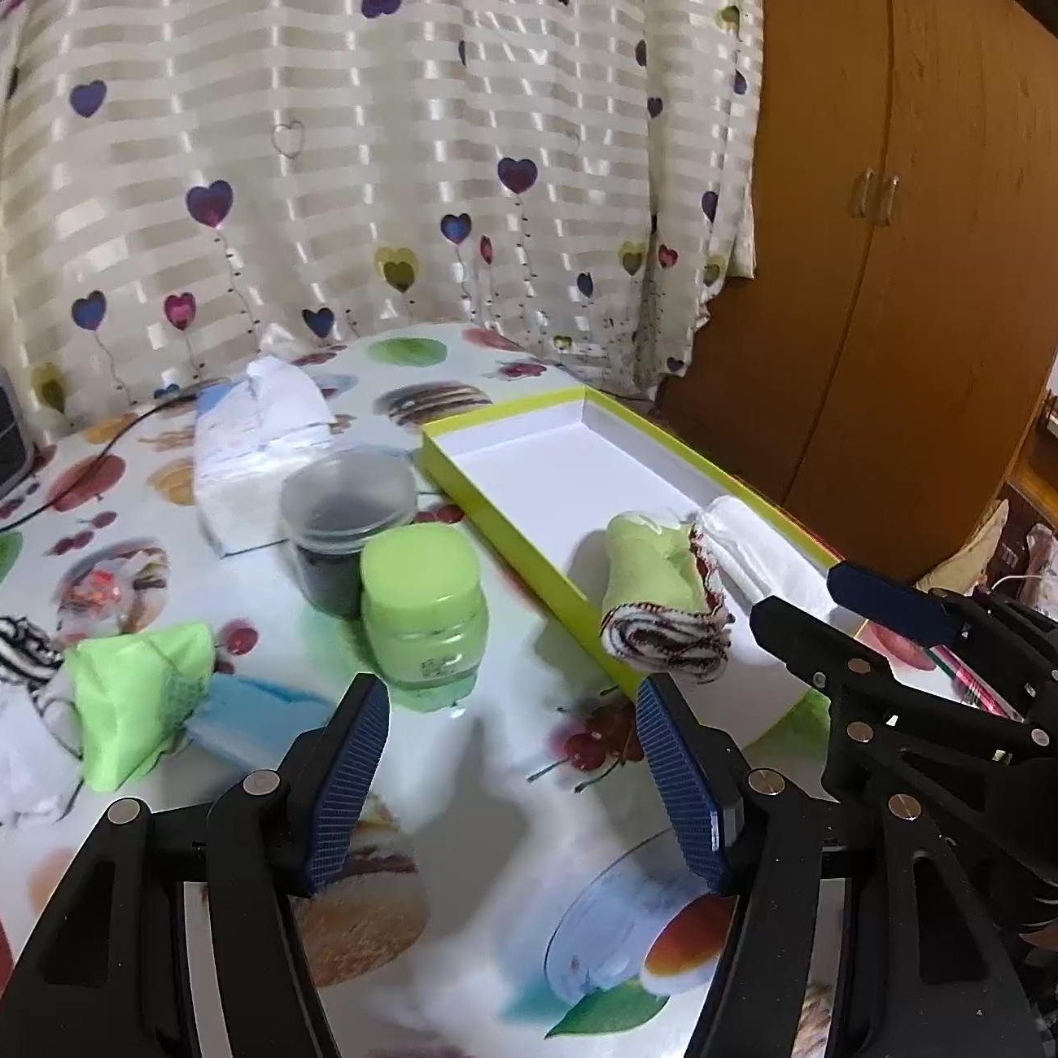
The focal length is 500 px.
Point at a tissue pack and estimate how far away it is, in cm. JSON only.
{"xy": [260, 456], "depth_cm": 24.9}
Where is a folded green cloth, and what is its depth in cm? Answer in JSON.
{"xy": [133, 701], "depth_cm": 17.1}
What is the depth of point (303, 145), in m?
0.415
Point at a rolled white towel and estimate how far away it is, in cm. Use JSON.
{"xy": [764, 550], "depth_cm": 26.7}
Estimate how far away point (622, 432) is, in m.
0.378
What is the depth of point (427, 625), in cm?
19.2
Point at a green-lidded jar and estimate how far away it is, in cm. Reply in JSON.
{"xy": [422, 607], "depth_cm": 18.5}
